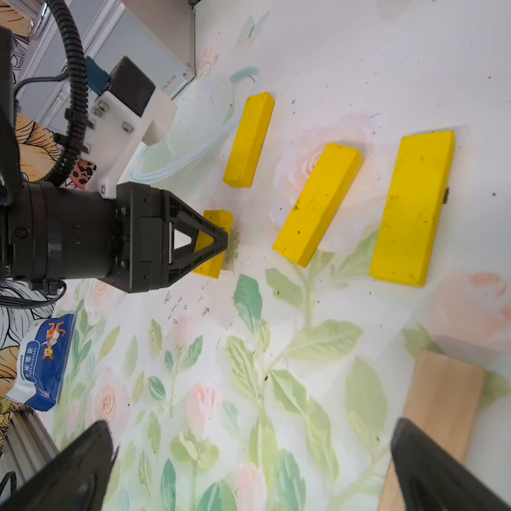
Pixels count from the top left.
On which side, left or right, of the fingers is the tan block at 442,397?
Right
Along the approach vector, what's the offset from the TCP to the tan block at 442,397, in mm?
~42 millimeters
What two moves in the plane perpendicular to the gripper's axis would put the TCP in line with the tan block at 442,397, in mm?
Right by 98 millimeters and down by 34 millimeters
